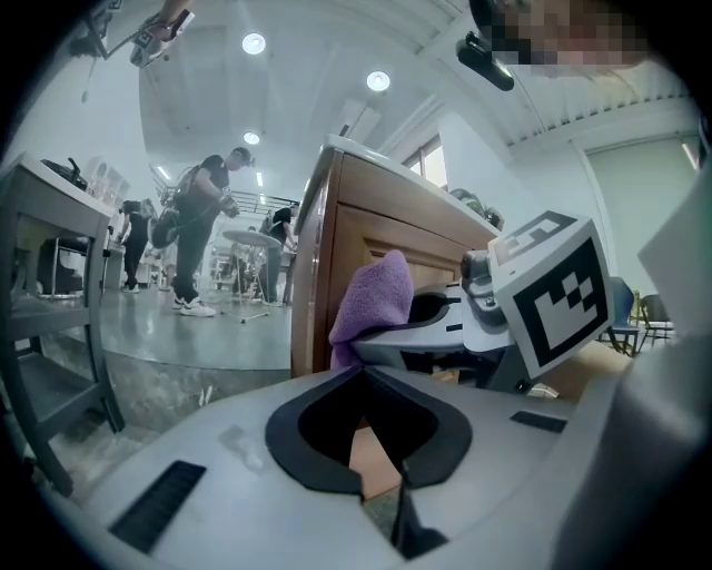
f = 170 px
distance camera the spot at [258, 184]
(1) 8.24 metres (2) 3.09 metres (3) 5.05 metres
3
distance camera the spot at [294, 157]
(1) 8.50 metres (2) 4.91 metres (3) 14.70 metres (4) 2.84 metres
2
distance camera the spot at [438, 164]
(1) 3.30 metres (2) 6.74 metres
1
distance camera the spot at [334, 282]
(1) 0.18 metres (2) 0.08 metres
1
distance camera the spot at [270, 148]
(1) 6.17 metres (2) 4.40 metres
2
